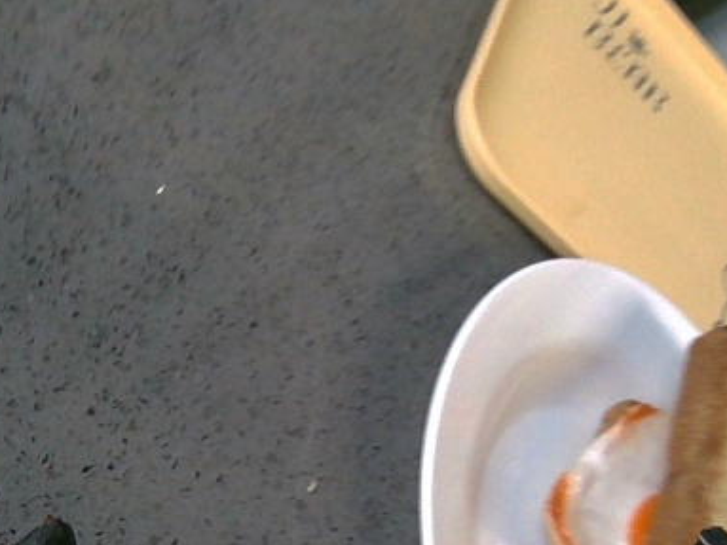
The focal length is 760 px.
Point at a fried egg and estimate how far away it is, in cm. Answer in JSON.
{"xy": [604, 500], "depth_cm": 25.0}
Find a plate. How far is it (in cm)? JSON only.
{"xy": [570, 338], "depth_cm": 27.0}
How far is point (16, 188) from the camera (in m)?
0.194
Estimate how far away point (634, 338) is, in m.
0.285
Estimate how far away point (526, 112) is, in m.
0.331
